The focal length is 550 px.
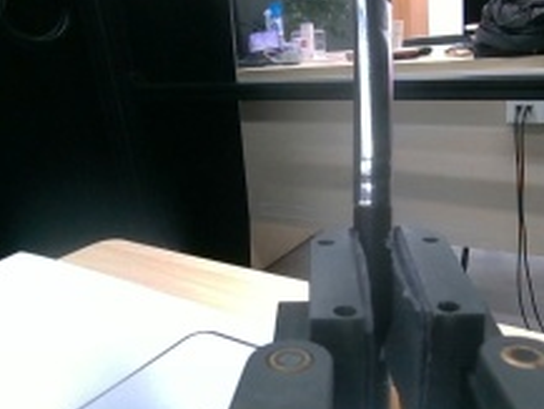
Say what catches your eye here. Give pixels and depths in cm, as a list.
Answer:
- brush handle (369, 91): 9.4 cm

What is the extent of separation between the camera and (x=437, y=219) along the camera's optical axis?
149.6 centimetres

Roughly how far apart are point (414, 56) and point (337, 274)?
153.8 centimetres

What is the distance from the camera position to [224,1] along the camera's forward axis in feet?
4.083

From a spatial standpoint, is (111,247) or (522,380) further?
(111,247)

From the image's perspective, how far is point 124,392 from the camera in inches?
12.98

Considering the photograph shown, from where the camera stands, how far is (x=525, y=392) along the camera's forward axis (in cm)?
6.0

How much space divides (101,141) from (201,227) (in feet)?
1.207

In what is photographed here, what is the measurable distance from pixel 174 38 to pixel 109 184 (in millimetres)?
466

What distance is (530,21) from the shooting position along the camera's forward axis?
115.6cm

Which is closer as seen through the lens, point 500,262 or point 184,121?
point 184,121

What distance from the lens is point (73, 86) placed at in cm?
150.2

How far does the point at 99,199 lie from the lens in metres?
1.573

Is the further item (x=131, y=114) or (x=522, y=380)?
(x=131, y=114)

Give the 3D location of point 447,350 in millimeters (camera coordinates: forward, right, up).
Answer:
(75, 25, -21)

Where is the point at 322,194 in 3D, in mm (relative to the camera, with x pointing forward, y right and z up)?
(1703, 161, 29)

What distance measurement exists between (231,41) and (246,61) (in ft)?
1.882

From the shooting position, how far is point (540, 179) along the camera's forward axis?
1.283 metres
